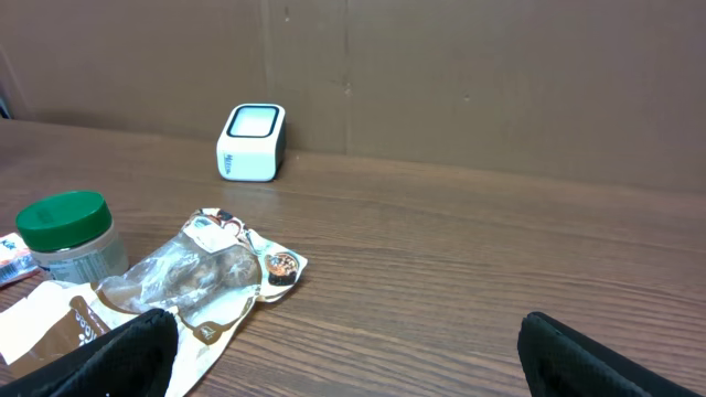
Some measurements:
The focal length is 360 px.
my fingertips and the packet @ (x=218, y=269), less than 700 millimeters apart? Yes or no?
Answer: Yes
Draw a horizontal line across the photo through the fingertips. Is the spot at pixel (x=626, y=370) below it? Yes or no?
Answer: Yes
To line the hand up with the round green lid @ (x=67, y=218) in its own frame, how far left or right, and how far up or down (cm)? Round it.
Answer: Left: 24 centimeters, down: 7 centimeters
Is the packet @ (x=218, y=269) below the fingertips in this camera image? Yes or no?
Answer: No
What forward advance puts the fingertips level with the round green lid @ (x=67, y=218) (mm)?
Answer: 194 millimeters
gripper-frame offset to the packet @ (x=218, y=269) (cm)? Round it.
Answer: Left: 12 centimeters, down: 13 centimeters, forward: 20 centimeters
